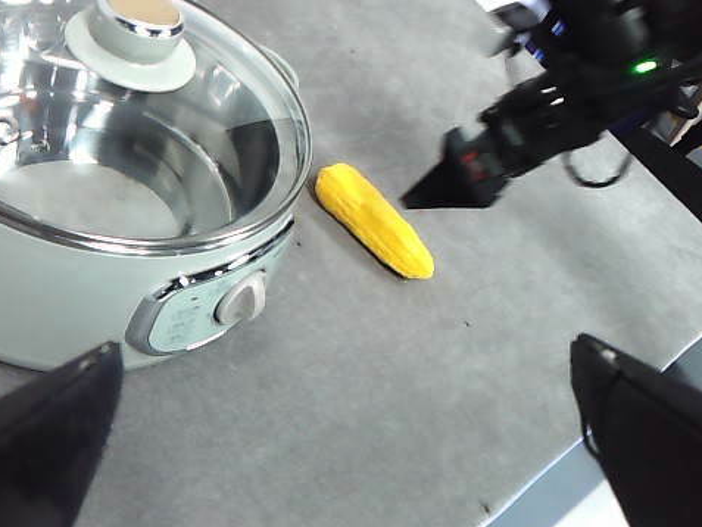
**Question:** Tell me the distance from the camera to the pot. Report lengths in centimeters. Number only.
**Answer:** 31.0

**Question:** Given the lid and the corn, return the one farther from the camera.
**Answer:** corn

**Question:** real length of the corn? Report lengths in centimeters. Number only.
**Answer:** 13.8

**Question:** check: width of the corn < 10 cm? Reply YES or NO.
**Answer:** YES

